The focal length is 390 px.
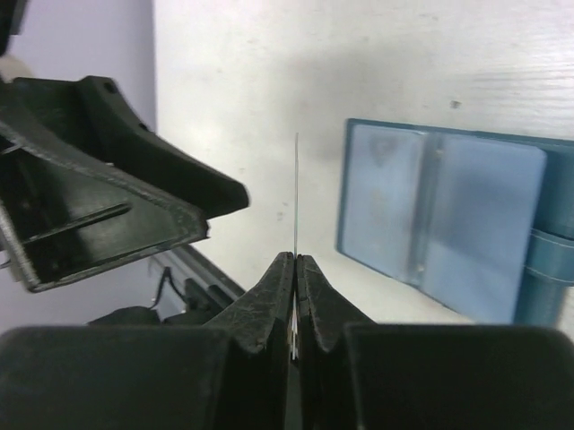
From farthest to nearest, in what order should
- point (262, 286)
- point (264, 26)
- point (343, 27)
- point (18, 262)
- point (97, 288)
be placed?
point (97, 288)
point (264, 26)
point (343, 27)
point (18, 262)
point (262, 286)

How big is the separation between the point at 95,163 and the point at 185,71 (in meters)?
0.393

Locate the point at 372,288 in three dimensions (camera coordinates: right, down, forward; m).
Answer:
(0.064, 0.055, 0.286)

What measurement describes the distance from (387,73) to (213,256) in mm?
344

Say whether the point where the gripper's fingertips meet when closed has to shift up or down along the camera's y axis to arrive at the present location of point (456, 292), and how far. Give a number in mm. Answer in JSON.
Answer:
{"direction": "down", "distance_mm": 25}

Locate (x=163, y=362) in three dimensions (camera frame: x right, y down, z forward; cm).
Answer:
(-1.0, 1.2, 3.2)

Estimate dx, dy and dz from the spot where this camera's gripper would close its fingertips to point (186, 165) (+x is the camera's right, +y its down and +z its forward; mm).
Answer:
(-59, -46, 69)

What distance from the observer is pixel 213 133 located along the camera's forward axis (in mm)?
478

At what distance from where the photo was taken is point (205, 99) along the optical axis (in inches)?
19.02

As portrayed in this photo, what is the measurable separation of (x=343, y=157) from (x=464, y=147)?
0.339 feet

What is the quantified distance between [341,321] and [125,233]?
5.05 inches

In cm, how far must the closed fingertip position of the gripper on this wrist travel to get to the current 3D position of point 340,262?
17.1

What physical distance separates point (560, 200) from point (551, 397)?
0.180 m

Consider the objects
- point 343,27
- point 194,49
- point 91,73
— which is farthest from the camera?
point 91,73

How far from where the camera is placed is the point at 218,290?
1.676ft

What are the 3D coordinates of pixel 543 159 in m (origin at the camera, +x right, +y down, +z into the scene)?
(0.112, -0.024, 0.164)

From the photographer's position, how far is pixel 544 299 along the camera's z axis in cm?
18.3

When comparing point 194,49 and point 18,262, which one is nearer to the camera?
point 18,262

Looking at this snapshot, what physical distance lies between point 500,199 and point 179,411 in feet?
0.628

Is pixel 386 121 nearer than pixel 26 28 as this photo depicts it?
Yes

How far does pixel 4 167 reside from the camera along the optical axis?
0.576 ft

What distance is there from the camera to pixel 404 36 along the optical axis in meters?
0.239

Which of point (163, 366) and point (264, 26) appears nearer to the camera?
point (163, 366)

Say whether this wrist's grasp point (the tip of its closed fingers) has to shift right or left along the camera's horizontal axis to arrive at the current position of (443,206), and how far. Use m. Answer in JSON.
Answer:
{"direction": "right", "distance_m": 0.086}

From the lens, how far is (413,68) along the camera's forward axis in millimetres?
236

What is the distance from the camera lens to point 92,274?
176mm

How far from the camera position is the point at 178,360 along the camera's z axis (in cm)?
3.2
